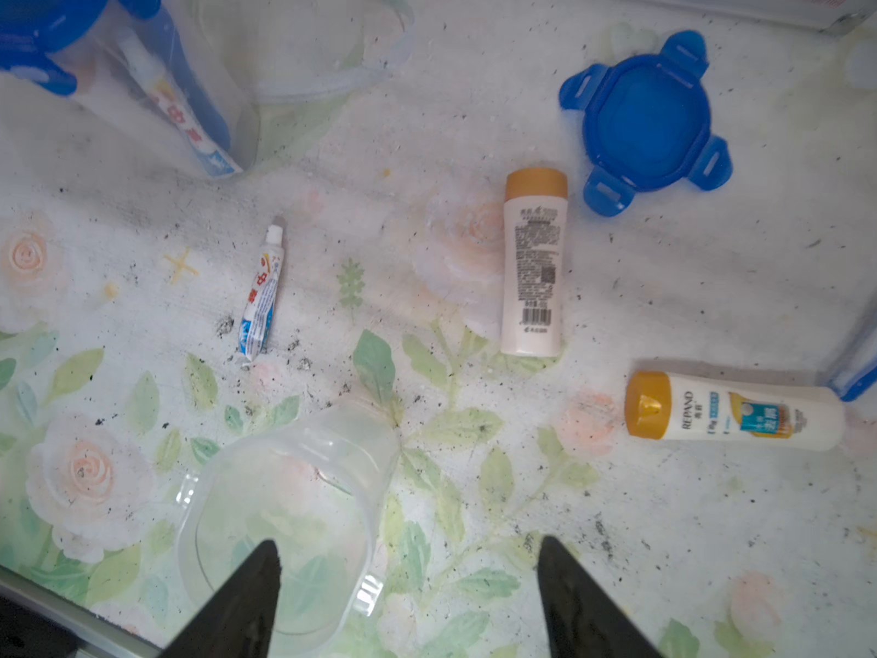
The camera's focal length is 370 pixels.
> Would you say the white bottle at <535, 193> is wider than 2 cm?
Yes.
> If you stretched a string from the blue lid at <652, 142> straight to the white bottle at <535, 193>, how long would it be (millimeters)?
About 95 mm, straight-line.
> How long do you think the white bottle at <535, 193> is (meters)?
It measures roughly 0.121 m.
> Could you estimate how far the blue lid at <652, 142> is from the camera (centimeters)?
The camera is 26.2 cm from the blue lid at <652, 142>.
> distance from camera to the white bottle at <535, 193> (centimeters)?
Close to 25.2 cm.
